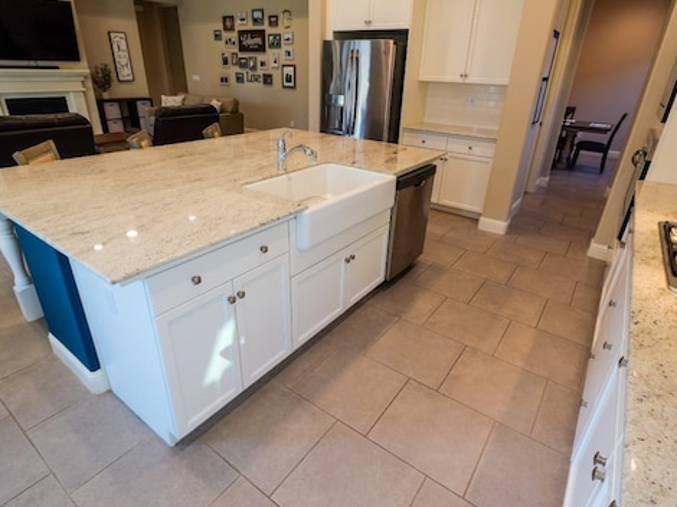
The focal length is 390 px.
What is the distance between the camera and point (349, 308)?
2483mm

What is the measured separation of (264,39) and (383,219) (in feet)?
20.9

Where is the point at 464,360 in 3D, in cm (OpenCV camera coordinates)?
(70, 59, 213)

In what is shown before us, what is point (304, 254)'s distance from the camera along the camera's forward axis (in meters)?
1.86

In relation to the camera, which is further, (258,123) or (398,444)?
(258,123)

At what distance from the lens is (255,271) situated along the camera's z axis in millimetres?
1611

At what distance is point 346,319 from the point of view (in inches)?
96.7

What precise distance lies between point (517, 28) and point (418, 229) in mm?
2131

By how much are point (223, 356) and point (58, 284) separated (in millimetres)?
813

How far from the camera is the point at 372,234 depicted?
2356mm

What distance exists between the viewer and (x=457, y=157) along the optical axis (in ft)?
12.8

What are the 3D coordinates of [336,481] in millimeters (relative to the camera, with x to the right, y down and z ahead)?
(-7, 884, 1513)

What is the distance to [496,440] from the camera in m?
1.69

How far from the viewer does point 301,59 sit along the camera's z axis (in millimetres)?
6995

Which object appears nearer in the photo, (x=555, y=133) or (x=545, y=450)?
(x=545, y=450)

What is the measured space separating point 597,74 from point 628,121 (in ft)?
3.60

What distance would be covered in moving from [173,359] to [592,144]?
690 centimetres

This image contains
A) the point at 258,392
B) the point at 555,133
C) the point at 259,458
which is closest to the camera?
the point at 259,458

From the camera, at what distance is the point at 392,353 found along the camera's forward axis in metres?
2.18

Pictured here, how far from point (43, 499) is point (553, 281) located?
10.5 feet

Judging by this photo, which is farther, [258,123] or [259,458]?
[258,123]

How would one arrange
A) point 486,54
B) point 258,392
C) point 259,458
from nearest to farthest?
point 259,458 < point 258,392 < point 486,54

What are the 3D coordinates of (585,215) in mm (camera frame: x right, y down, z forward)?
(2822, -439, 4350)
